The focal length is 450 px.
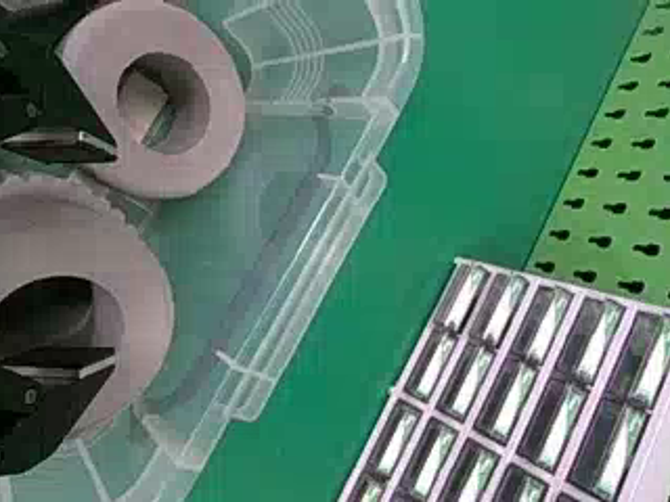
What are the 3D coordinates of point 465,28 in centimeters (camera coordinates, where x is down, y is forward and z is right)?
(-22.2, 45.7, 12.9)

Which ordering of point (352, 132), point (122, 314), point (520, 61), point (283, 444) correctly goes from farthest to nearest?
point (520, 61), point (283, 444), point (352, 132), point (122, 314)

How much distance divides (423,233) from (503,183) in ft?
0.493

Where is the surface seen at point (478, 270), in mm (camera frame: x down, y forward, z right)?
(21, 485, 150)

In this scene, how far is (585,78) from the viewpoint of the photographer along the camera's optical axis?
2.100 feet

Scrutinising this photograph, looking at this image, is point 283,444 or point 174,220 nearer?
point 174,220

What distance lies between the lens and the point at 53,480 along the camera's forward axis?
17.5 centimetres

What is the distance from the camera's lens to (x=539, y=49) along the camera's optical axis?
55.0 cm

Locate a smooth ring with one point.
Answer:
(225,105)

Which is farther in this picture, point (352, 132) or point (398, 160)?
point (398, 160)

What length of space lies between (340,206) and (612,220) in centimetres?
51.9

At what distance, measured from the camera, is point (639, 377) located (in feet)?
1.181

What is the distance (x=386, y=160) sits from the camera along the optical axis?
1.382 ft

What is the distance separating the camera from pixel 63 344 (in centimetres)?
21.7

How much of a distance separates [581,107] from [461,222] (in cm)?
29.4

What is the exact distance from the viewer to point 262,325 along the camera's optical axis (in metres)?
0.195

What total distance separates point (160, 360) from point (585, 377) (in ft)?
1.128

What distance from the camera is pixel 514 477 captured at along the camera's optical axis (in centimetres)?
38.3
